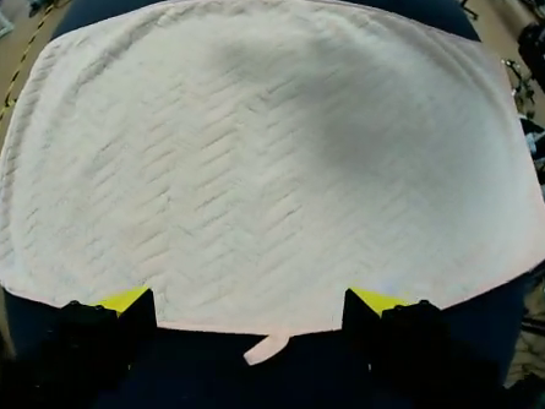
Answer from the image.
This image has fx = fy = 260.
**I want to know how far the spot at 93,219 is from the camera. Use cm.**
The camera is 19 cm from the spot at 93,219.

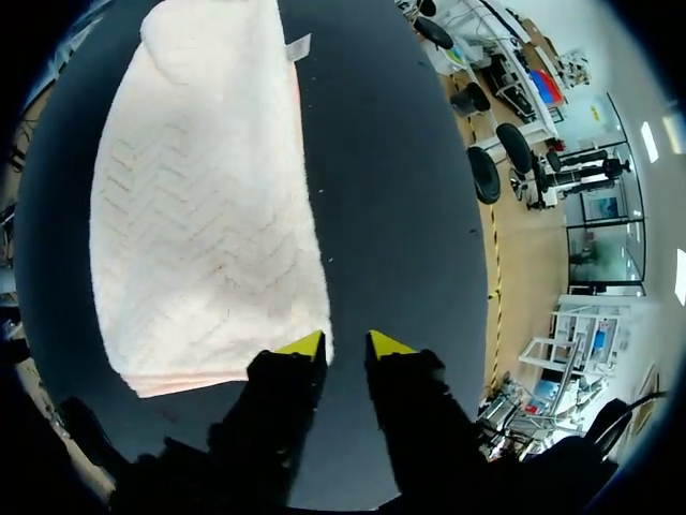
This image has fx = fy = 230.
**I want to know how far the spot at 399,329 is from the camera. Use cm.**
The camera is 21 cm from the spot at 399,329.

